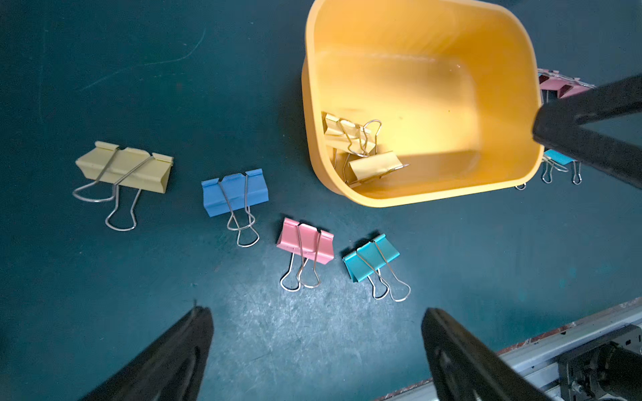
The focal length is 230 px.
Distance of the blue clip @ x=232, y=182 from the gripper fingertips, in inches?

Looks like 5.3 in.

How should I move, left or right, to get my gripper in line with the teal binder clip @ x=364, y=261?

Right, that's it.

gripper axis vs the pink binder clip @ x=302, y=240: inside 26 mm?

no

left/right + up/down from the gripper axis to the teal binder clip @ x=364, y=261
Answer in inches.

Go 1.8 in right and 2.7 in down.

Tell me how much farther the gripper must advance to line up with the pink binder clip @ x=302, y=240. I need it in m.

0.102 m from the fingertips.

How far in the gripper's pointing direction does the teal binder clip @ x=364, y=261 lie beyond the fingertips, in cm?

10.9 cm along the approach axis.

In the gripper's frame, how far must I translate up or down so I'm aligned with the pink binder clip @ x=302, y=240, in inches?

Move the gripper 1.5 in down.

